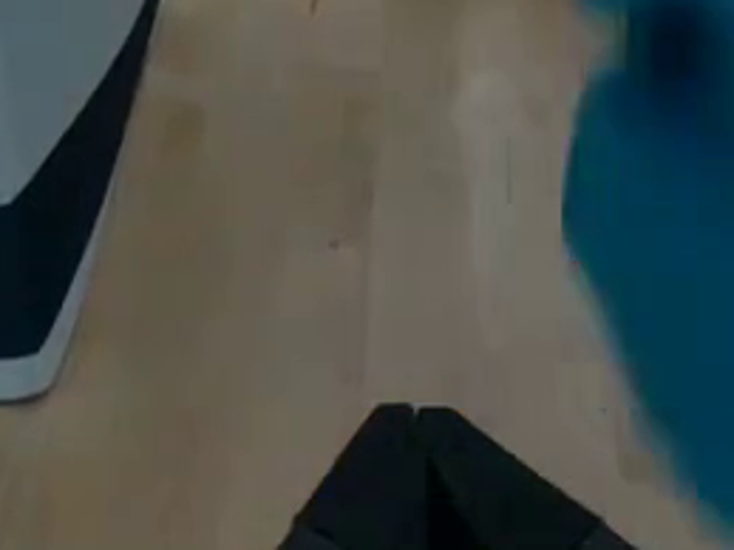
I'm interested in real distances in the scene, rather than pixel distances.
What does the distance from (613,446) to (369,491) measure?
0.811ft

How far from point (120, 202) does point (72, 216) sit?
0.307 feet

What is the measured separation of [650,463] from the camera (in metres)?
0.306

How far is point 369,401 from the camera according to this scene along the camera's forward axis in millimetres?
322

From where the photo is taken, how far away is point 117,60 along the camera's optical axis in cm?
33.9

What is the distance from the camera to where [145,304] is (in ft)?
1.168

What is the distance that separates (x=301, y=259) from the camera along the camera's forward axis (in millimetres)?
381

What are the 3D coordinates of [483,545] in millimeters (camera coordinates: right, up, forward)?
(9, -22, 74)

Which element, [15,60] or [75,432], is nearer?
[15,60]

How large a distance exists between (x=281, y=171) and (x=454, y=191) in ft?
0.265

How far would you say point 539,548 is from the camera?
0.071 meters

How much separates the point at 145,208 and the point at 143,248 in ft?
0.092

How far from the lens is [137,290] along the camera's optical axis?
1.187 ft

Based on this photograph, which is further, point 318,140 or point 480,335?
point 318,140

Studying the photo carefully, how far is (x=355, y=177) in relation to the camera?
1.409 feet

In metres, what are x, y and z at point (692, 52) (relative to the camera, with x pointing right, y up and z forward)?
(0.055, 0.038, 0.158)

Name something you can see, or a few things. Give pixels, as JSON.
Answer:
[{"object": "sock", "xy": [732, 259]}]

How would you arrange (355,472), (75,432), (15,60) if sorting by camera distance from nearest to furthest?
(355,472) → (15,60) → (75,432)
